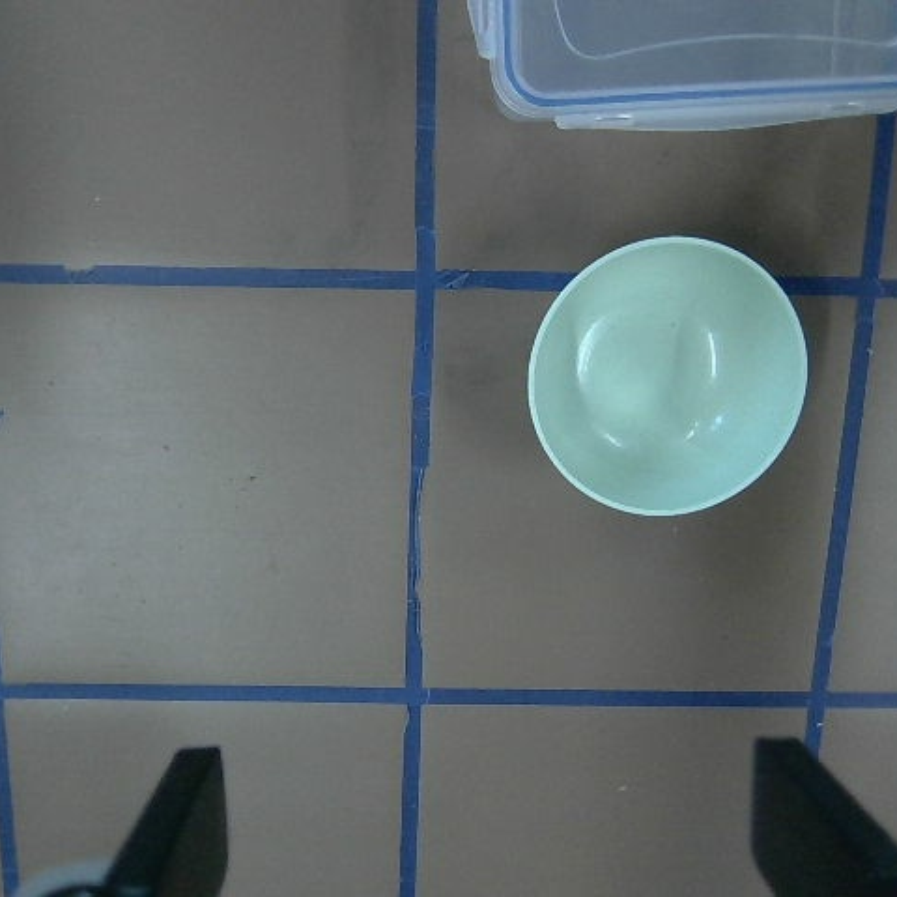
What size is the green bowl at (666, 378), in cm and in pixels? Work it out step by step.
Real size: about 13.3 cm
Edge pixels: (529, 376), (806, 376)
Apparent size = 806 - 529 = 277 px
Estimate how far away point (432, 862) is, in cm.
53.2
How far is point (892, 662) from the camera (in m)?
0.51
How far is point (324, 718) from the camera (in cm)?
51.2
